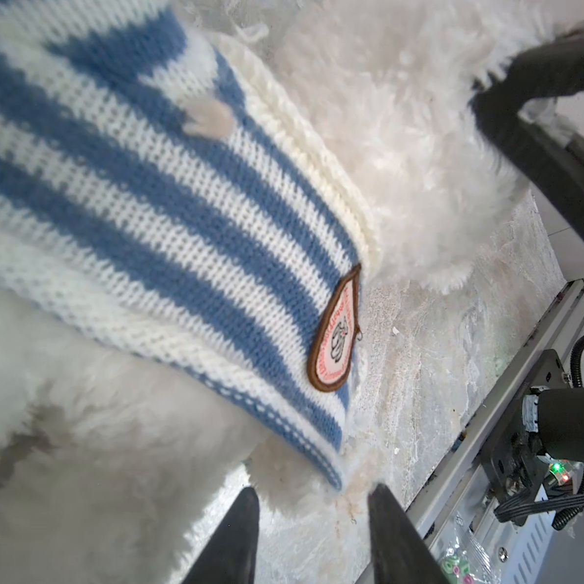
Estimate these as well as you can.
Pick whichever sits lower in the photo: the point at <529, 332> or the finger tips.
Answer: The finger tips.
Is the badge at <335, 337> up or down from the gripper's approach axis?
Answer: Up.
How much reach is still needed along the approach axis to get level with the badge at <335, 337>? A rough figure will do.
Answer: About 0.03 metres.
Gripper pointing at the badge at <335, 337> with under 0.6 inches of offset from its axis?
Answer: No.
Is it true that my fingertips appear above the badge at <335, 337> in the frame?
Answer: No.
